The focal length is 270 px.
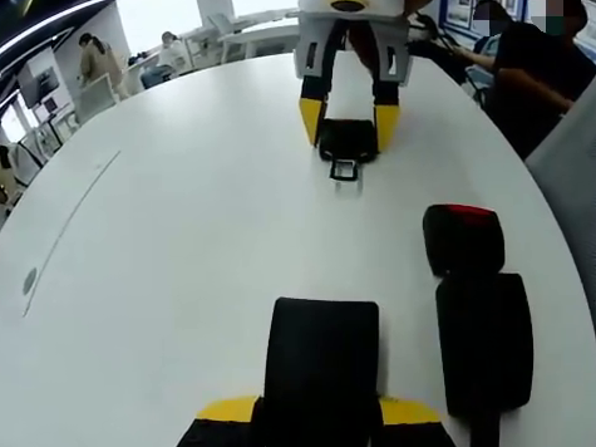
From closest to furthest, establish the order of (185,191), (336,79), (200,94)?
(185,191)
(336,79)
(200,94)

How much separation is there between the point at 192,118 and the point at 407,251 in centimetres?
36.1

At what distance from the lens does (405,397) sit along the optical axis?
0.11 m

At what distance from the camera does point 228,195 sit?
229 millimetres

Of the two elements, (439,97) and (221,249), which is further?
(439,97)

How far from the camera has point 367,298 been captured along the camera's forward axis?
0.15 metres

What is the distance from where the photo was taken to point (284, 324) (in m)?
0.11

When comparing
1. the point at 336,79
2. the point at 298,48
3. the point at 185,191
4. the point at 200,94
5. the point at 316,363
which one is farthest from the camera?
the point at 200,94

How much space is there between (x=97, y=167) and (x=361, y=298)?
0.45 m

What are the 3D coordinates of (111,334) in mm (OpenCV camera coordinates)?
(-146, 77, 154)

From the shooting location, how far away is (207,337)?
14.7 centimetres

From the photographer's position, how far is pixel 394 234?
0.18 metres

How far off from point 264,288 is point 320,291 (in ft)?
0.12

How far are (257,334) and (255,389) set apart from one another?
3.3 cm

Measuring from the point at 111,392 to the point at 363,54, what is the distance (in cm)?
35.7

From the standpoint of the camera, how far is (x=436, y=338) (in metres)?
0.13

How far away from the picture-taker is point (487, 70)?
107.5 cm

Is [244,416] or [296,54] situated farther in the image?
[296,54]

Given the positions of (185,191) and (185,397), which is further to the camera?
(185,191)

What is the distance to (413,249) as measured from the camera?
170mm

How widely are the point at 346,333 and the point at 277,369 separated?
1.33 inches

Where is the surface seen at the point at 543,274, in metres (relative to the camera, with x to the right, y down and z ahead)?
(0.192, 0.029, 0.139)

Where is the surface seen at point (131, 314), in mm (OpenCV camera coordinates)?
(-128, 62, 164)
